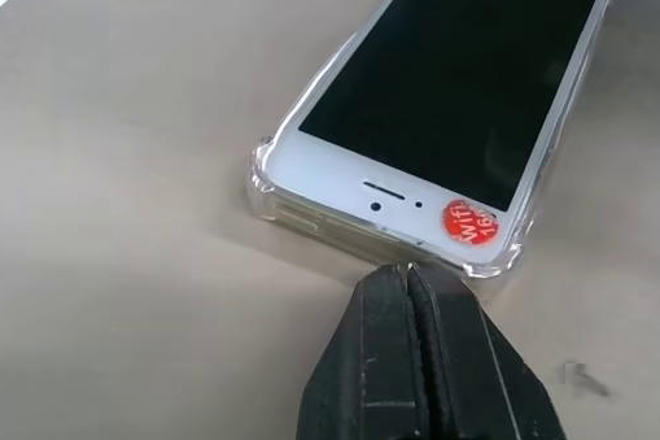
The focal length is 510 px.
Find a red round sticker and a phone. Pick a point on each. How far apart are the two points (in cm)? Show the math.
Red round sticker: at (468, 223), depth ≈ 10.5 cm
Phone: at (423, 135), depth ≈ 11.8 cm
Offset across the image ≈ 2.3 cm
Depth offset = 11.8 − 10.5 = 1.3 cm
Distance = √(offset across the image² + depth offset²) = √(2.3² + 1.3²) = 2.6 cm
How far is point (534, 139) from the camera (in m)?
0.118
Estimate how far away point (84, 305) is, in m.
0.099
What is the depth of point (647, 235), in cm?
11.6
